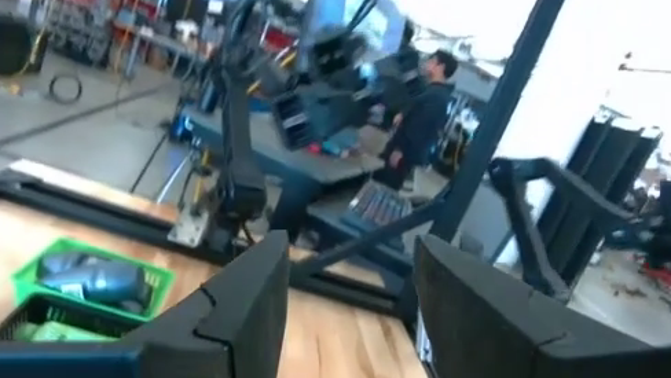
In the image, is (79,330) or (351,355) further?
(351,355)

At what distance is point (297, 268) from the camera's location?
81.9 cm

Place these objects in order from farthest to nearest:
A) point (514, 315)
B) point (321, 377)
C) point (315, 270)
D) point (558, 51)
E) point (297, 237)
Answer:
1. point (558, 51)
2. point (297, 237)
3. point (315, 270)
4. point (321, 377)
5. point (514, 315)

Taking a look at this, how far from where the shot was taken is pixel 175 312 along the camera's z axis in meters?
0.065

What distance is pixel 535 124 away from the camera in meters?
3.614

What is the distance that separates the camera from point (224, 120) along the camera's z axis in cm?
78.4

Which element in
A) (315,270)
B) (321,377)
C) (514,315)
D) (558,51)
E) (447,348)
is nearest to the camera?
(514,315)

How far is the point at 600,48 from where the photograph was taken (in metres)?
3.516

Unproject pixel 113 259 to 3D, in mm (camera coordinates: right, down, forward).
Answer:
(-271, 85, 530)

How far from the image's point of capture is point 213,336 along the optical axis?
0.059 meters

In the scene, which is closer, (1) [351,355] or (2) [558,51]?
(1) [351,355]

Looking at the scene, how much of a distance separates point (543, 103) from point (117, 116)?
12.400 ft

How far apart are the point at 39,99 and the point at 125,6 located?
1169 millimetres

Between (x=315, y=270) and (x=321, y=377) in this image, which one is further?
(x=315, y=270)

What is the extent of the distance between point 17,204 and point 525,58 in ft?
2.765

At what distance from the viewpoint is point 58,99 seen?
3861 mm

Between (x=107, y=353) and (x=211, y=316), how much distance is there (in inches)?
1.20

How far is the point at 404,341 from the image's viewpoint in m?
0.767

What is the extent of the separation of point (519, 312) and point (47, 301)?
504 mm

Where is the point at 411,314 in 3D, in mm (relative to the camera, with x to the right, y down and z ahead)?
(138, 228, 832)

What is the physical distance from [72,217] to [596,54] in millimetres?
3897

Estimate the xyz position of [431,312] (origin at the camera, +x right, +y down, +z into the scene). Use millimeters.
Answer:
(20, 26, 96)

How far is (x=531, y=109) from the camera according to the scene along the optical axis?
3592 millimetres
